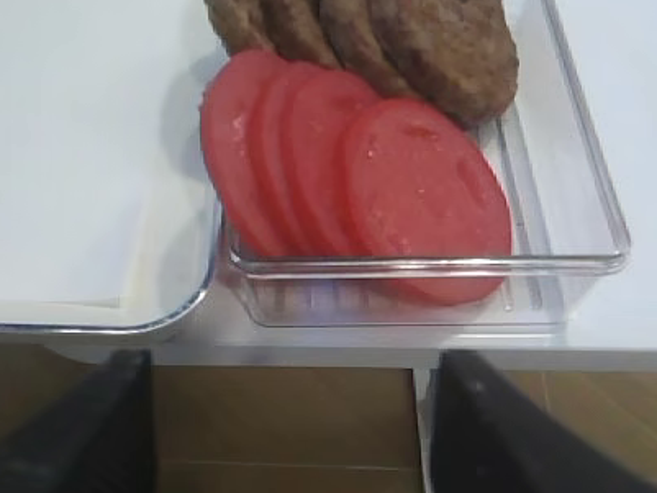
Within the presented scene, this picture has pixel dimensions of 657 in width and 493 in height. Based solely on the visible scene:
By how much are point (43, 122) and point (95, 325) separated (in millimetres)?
127

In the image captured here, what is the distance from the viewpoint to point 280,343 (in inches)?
11.73

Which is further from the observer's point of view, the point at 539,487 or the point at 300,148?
the point at 300,148

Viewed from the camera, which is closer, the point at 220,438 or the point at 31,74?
the point at 31,74

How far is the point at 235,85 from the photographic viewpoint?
0.279 meters

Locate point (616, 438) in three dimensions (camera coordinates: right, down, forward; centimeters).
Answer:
(41.1, 27.4, 116.6)

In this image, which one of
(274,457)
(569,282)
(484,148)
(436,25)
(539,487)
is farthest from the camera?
(274,457)

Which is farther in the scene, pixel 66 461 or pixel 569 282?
pixel 569 282

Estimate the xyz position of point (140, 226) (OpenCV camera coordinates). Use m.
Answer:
(-0.077, -0.008, 0.323)

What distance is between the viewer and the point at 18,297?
0.301 m

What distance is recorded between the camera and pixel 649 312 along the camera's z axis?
31.4 cm

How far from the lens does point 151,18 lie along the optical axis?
1.305 ft

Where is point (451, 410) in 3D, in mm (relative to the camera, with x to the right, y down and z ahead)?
(17, 22, 109)

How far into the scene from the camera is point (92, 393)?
9.9 centimetres

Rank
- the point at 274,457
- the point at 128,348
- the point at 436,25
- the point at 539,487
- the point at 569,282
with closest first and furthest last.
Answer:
1. the point at 539,487
2. the point at 128,348
3. the point at 569,282
4. the point at 436,25
5. the point at 274,457

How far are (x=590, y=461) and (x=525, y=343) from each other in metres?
0.222

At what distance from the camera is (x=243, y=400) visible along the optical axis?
1.178 meters

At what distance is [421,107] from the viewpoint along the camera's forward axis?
1.045ft

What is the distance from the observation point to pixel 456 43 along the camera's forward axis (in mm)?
337

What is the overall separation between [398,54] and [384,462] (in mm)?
898

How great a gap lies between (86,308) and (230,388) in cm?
91.1

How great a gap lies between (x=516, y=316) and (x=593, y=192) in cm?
5.4

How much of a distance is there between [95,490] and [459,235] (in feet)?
0.747
